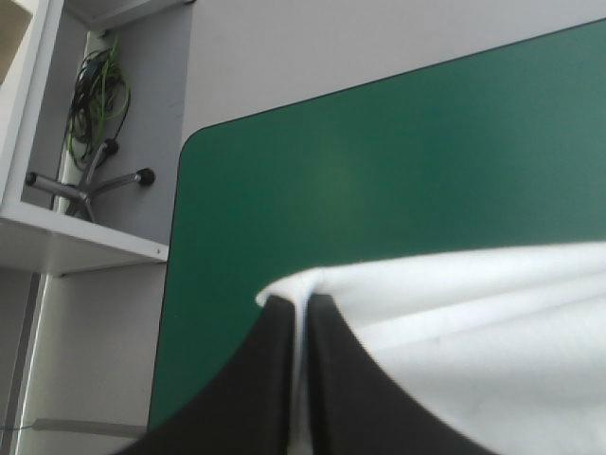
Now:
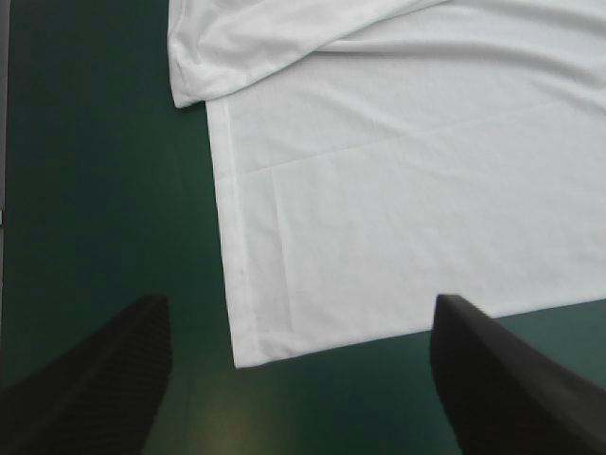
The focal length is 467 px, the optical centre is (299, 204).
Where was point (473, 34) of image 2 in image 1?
out of view
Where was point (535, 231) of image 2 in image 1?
out of view
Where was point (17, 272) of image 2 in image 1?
out of view
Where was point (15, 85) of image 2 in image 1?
[171, 274]
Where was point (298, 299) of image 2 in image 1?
out of view
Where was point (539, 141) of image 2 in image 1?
out of view
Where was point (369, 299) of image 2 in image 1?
out of view
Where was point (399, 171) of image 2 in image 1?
out of view
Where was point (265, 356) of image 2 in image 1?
out of view
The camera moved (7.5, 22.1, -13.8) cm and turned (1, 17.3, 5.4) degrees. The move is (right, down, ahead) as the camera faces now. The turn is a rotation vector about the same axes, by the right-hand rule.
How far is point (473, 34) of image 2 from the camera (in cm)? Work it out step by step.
Same point in image 1: out of view, so can't triangulate
Depth ~ 42.3 cm
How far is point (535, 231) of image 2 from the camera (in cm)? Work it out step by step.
Same point in image 1: out of view, so can't triangulate
Depth ~ 36.2 cm
